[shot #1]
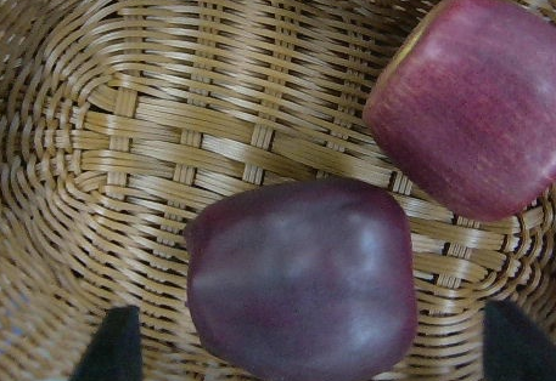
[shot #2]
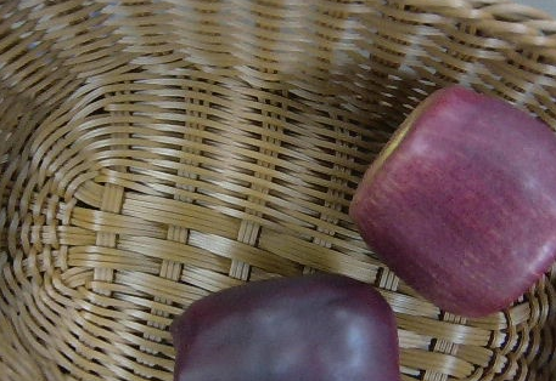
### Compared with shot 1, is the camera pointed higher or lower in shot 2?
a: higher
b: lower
a: higher

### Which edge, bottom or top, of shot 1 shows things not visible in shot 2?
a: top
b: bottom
b: bottom

